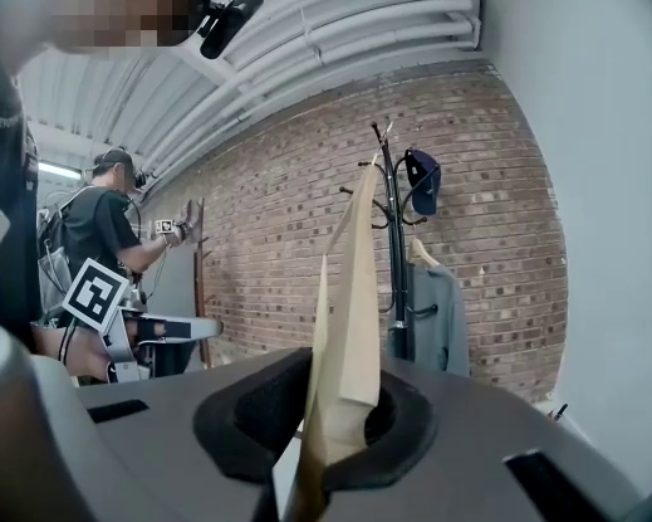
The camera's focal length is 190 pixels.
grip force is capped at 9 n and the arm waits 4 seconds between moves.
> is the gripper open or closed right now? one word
closed
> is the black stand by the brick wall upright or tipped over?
it's standing upright.
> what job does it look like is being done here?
hanging things on a rack
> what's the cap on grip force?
9 n
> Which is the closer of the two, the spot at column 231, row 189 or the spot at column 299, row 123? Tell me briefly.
The spot at column 299, row 123 is the nearer one.
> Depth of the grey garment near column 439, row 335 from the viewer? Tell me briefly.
0.50 m, roughly.
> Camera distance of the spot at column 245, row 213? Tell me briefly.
1.37 m, roughly.
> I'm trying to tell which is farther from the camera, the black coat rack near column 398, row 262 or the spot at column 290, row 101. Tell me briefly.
The spot at column 290, row 101 is further away.
